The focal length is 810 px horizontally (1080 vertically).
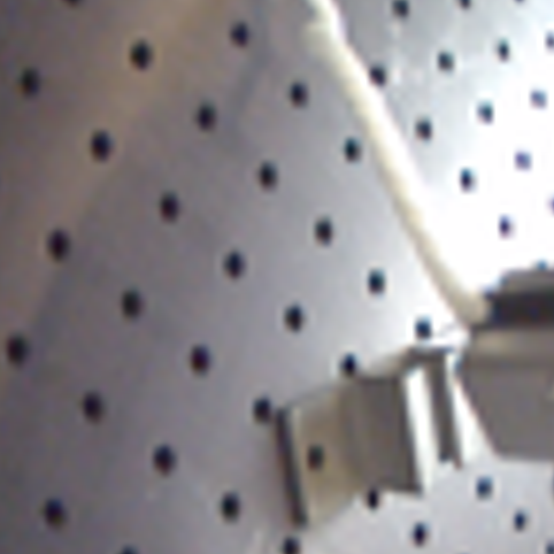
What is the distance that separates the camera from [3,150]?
8.20 inches

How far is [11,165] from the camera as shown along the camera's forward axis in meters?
0.21

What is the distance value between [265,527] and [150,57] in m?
0.11

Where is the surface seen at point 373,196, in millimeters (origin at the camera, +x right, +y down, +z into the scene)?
(33, -21, 274)

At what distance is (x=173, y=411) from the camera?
23.1 cm

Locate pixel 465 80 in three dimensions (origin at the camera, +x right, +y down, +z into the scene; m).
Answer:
(0.072, -0.057, 0.302)

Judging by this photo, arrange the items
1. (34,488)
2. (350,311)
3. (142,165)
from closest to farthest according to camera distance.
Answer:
1. (34,488)
2. (142,165)
3. (350,311)

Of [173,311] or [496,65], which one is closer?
[173,311]

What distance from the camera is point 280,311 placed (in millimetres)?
252

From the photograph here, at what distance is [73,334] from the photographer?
0.22m

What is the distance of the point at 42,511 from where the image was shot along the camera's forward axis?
210 millimetres

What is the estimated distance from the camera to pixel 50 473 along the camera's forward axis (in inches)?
8.27

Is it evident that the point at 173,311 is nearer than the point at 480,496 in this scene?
Yes

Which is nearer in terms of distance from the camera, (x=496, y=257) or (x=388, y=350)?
(x=388, y=350)

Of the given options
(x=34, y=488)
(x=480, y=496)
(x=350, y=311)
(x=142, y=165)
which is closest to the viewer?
(x=34, y=488)

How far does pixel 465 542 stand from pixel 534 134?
0.13m

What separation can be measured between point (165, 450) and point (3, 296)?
0.06 m

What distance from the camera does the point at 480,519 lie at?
295 millimetres

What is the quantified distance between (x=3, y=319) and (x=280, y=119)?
10.0 cm

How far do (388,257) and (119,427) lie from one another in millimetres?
105

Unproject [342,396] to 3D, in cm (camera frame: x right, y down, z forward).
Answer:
(2.1, 2.9, 25.8)

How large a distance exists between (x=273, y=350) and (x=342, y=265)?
1.34 inches

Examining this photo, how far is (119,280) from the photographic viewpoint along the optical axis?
0.22m
